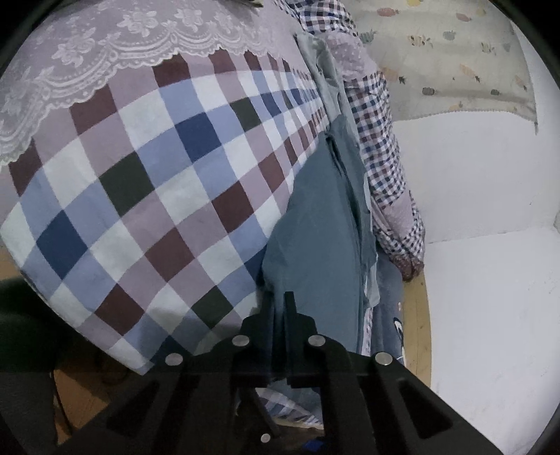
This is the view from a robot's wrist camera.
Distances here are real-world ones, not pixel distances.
1. How far from the point at 209,65 is the point at 193,346?
Around 19.2 cm.
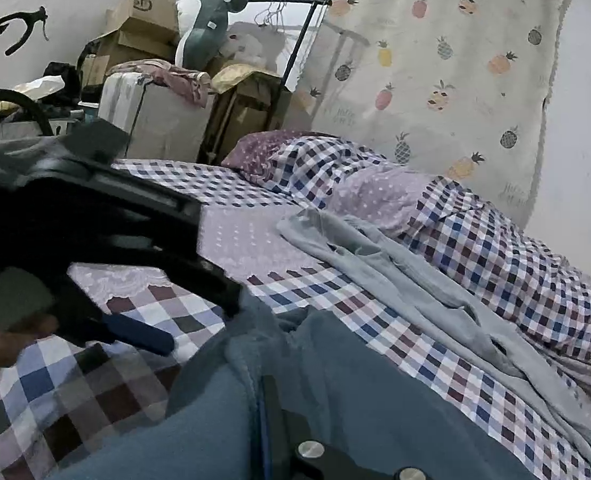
2. How far from the point at 41,385 is the point at 282,251?
Around 44.5 cm.
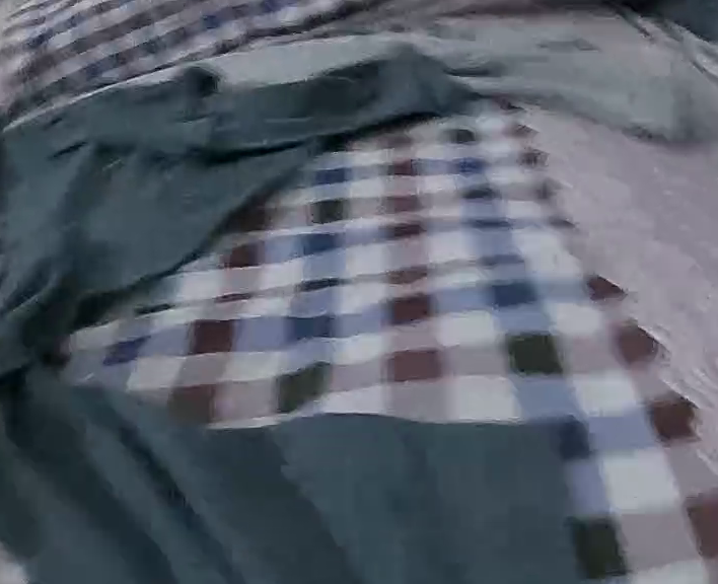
3. How far from the point at 438,20 is the point at 715,518?
Around 82.5 cm.
